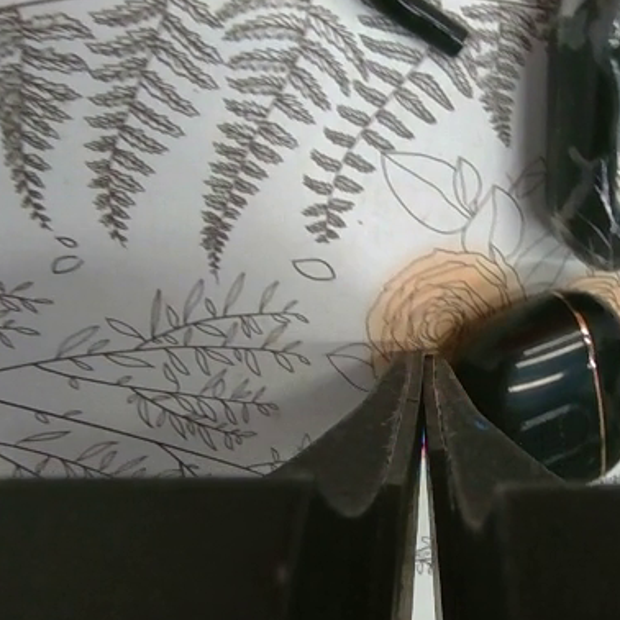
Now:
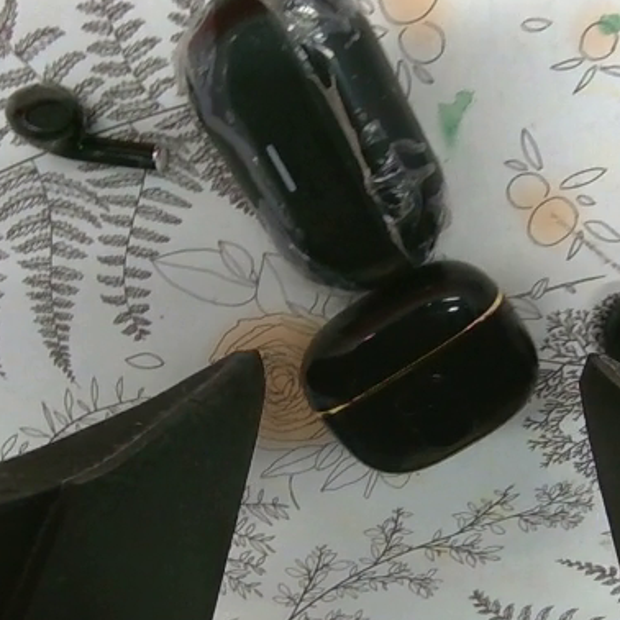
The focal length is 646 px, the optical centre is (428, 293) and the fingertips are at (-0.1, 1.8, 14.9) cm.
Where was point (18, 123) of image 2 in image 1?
out of view
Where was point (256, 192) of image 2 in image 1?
[607, 146]
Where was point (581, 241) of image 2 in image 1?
out of view
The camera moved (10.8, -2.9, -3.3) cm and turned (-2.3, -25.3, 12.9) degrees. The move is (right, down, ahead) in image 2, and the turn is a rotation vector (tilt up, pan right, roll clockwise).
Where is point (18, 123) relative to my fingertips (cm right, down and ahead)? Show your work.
Match in image 1: out of view, so can't triangulate
Depth ≈ 12.9 cm
Right of the camera = (x − centre x) × depth / focal length = (18 − 428) × 12.9 / 646 = -8.2 cm
Down from the camera = (y − centre y) × depth / focal length = (123 − 293) × 12.9 / 646 = -3.4 cm
Offset = (right, down, depth) − fingertips = (-8.2, -3.4, 12.9) − (-0.1, 1.8, 14.9) = (-8.1, -5.2, -2.0) cm
Would the fingertips close on that exact spot? no
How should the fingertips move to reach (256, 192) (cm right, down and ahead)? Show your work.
Match in image 1: (607, 146)
Lens distortion: small
Without the rotation = (607, 146) rotated by (2.3, 25.3, -12.9) degrees = (930, -8)
Parallax in x = 930 − 256 = 674 px
Pixels from centre = 930 − 428 = 502 px
Depth = (focal length × move right − pixels from centre × move ahead) / parallax = (646 × 10.8 − 502 × (-3.3)) / 674 = (6976.8 − (-1656.6)) / 674 = 8633.4 / 674 = 12.8 cm
Right of the camera = (x − centre x) × depth / focal length = (256 − 428) × 12.8 / 646 = -3.4 cm
Down from the camera = (y − centre y) × depth / focal length = (192 − 293) × 12.8 / 646 = -2.0 cm
Offset = (right, down, depth) − fingertips = (-3.4, -2.0, 12.8) − (-0.1, 1.8, 14.9) = (-3.3, -3.8, -2.1) cm
Would the fingertips close on that exact spot? no
